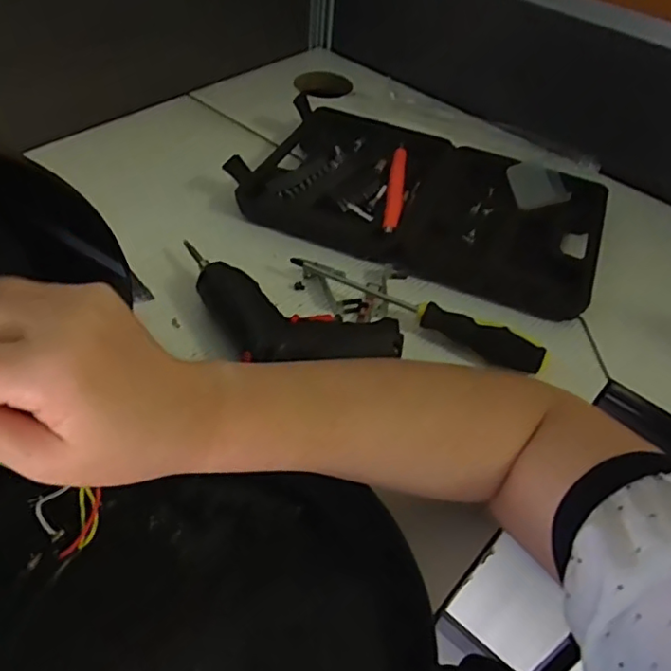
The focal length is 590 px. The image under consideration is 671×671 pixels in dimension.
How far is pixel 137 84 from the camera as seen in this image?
2.685 ft

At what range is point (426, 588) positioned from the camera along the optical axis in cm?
31.4

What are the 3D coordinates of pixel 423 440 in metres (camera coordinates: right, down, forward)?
(0.045, 0.054, 0.305)

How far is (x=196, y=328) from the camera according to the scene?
47.4 centimetres

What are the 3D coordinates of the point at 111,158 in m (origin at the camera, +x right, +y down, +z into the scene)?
(-0.239, -0.188, 0.625)

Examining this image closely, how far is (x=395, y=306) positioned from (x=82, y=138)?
402 mm

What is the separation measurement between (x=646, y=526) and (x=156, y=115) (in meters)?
0.665

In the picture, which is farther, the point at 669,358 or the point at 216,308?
the point at 669,358

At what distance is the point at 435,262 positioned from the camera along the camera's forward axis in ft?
1.809

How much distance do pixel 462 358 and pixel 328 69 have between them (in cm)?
53.6

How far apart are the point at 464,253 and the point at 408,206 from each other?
0.075 metres

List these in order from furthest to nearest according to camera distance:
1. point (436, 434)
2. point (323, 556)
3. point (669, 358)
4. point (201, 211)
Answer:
point (201, 211) → point (669, 358) → point (323, 556) → point (436, 434)

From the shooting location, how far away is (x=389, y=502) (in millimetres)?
343

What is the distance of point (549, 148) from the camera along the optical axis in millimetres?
721

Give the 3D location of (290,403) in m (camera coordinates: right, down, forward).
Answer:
(-0.021, 0.031, 0.273)

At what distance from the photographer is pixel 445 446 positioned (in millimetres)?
312

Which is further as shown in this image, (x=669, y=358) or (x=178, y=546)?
(x=669, y=358)

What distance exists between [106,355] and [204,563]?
176mm

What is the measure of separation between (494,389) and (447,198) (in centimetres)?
32.9

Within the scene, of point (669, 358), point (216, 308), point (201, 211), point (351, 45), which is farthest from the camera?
point (351, 45)

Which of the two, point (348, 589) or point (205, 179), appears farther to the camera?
point (205, 179)

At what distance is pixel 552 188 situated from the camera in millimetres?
617

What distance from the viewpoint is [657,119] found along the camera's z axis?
28.65 inches
